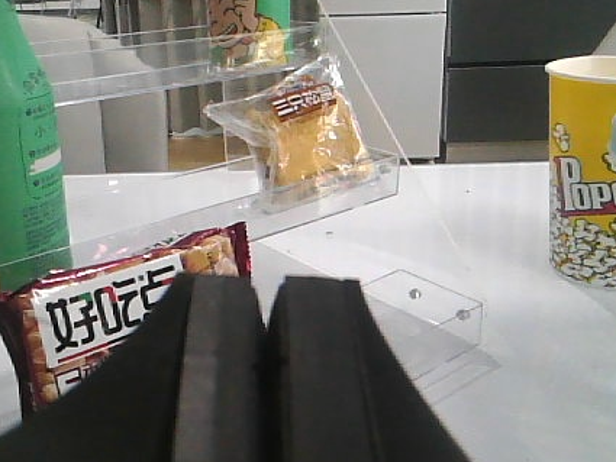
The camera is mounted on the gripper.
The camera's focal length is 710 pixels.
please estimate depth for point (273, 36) I'd estimate 522 mm.
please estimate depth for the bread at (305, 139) I'd estimate 491 mm.
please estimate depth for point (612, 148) I'd estimate 381 mm.
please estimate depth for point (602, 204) I'd estimate 581 mm.
